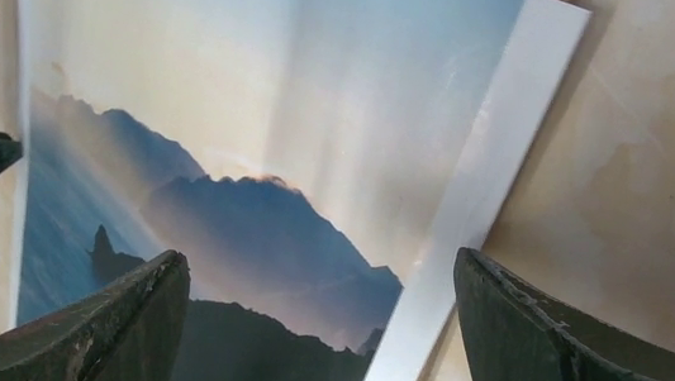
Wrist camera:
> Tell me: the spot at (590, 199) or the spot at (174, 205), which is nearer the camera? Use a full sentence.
From the camera's viewpoint, the closer of the spot at (590, 199) and the spot at (174, 205) is the spot at (590, 199).
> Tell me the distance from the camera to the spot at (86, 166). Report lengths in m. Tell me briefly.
The spot at (86, 166) sits 0.29m from the camera.
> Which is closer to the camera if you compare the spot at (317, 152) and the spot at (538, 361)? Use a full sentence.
Out of the spot at (317, 152) and the spot at (538, 361), closest to the camera is the spot at (538, 361).
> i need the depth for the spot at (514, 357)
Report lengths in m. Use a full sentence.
The distance between the camera and the spot at (514, 357) comes out to 0.10m.
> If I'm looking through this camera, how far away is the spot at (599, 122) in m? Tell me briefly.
From the lens, the spot at (599, 122) is about 0.13m away.
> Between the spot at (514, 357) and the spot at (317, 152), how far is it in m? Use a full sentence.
The estimated distance from the spot at (514, 357) to the spot at (317, 152) is 0.10m.
